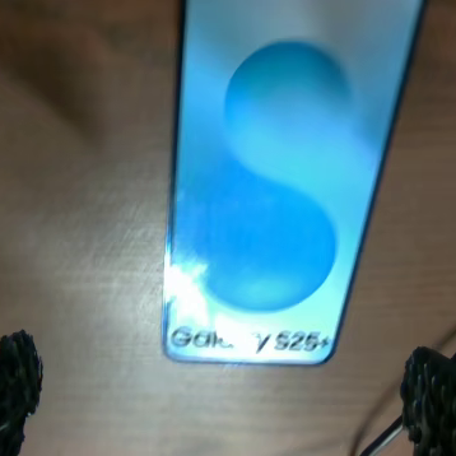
### Estimate how far the phone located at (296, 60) sits to the left or right of the gripper tips. (Unit: m) Just the number. Count right as positive.
0.025

### In the wrist cam view, is the phone up or down from where the gripper points, and by how much? (Unit: m) Just the number. Positive means up.
0.062

### How much further along its pointing direction must the tool tip go to reach the level of the phone? (Unit: m) Just the number.
0.071

